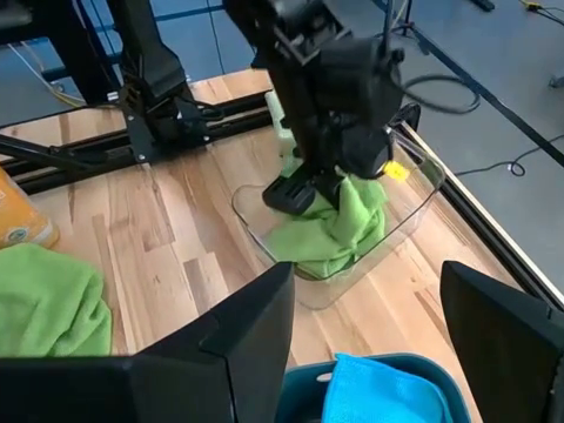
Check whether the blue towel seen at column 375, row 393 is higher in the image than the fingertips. No.
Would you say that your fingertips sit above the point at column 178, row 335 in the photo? Yes.
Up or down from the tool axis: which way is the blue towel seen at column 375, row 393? Down.
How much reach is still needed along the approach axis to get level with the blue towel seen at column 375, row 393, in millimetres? Roughly 165 millimetres.
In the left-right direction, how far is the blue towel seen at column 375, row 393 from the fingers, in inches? 0.9 inches right.
